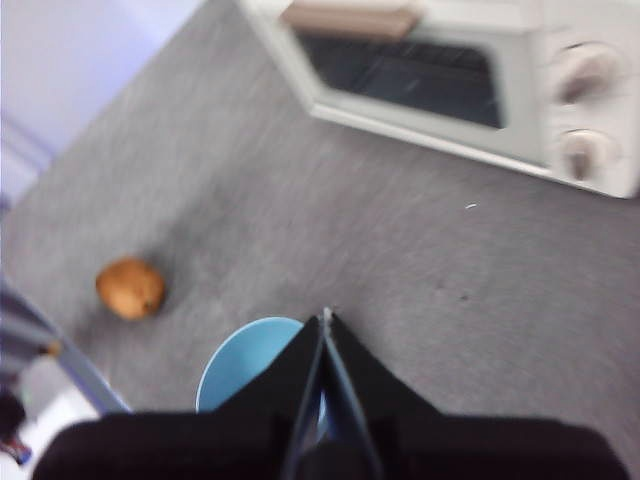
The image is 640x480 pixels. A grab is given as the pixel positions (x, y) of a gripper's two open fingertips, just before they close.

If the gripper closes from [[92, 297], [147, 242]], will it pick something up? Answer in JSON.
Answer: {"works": false, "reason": "slips"}

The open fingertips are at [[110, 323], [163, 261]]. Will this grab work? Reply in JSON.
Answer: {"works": true}

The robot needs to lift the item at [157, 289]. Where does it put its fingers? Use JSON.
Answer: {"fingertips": [[113, 321], [157, 259]]}

